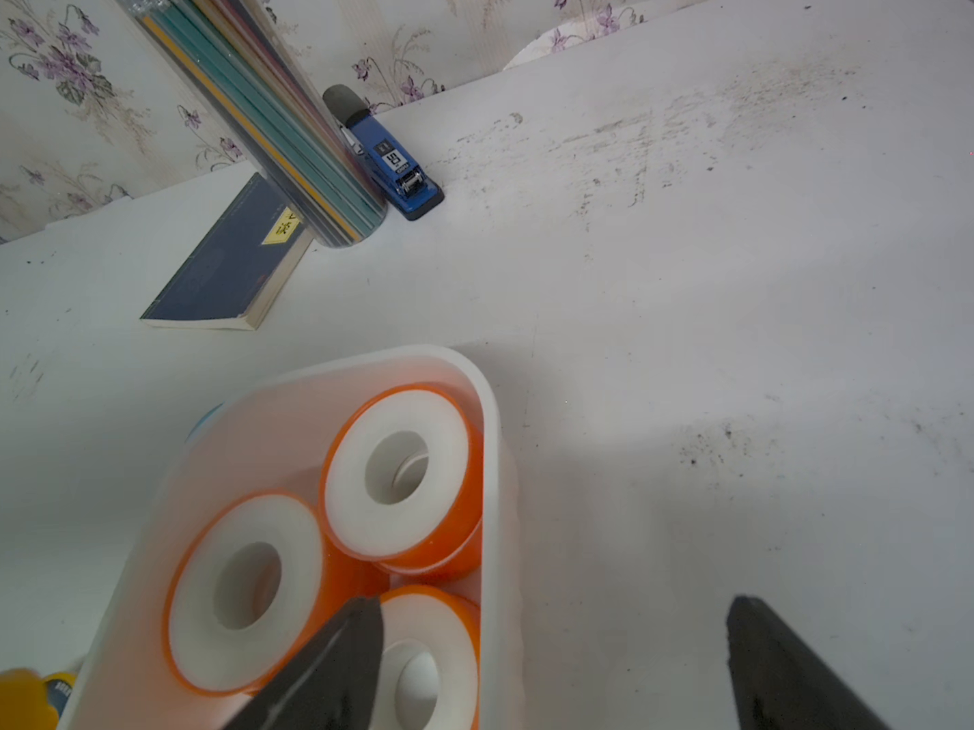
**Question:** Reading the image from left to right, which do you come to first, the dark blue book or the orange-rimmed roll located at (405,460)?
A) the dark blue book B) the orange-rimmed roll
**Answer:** A)

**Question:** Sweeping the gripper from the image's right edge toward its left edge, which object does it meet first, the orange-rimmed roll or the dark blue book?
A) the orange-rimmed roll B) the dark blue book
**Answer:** A)

